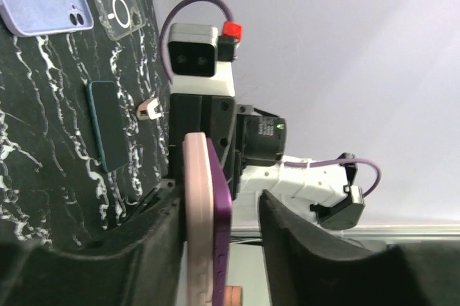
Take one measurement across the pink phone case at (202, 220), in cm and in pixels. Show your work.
Physical size: about 1.1 cm
Opposite edges: (187, 221), (213, 220)
Size in pixels = sqrt((213 - 187)^2 + (221 - 220)^2) = 26 px
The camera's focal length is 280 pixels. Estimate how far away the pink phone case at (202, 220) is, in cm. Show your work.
Distance = focal length * physical size / size in pixels = 280 * 1.1 / 26 = 11.8 cm
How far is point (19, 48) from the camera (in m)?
0.314
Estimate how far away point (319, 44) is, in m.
0.675
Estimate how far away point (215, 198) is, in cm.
11.9
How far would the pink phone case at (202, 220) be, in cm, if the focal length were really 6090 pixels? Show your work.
Distance = focal length * physical size / size in pixels = 6090 * 1.1 / 26 = 257.7 cm
